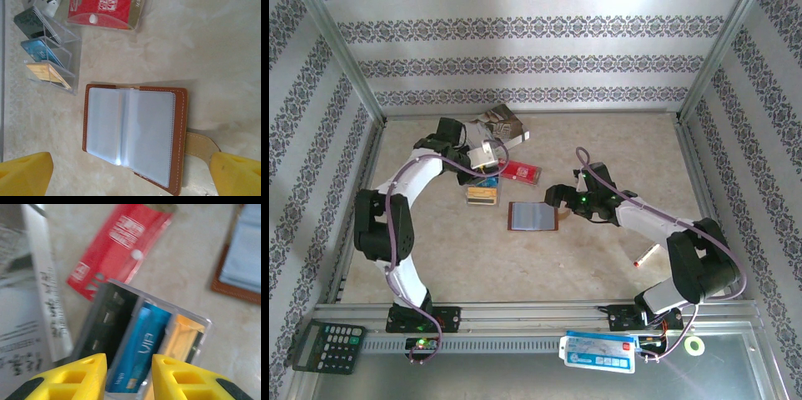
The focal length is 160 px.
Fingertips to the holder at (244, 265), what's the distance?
about 16.6 centimeters
